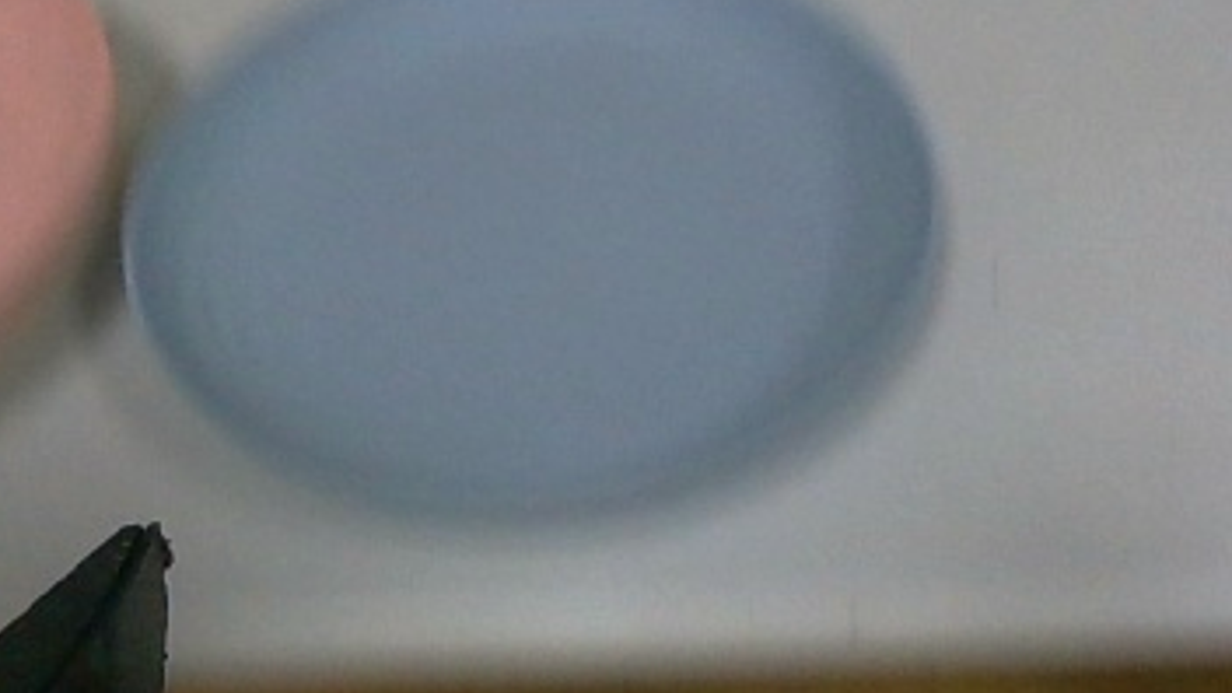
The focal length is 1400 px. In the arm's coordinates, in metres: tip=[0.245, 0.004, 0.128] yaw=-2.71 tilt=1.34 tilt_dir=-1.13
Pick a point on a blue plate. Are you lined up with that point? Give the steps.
Blue plate: pixel (530, 222)
Going straight down, the gripper lands: below the image
Offset right in the image ~ -0.034 m
Offset up in the image ~ 0.266 m
Image right, in the arm's axes = (cos(yaw), sin(yaw)) = (cos(-2.71), sin(-2.71)) = (-0.908, -0.418)
Image up, in the arm's axes = (-sin(yaw), cos(yaw)) = (0.418, -0.908)
Move = offset right * image right + offset up * image up = -0.034 * (-0.908, -0.418) + 0.266 * (0.418, -0.908) = (0.142, -0.227) m
Target = tip + move = (0.245, 0.004) + (0.142, -0.227) = (0.387, -0.223) m
Length of the move = sqrt(0.142**2 + (-0.227)**2) = 0.268 m
Lined up (within 0.02 m)? 0.268 >= 0.02, so no
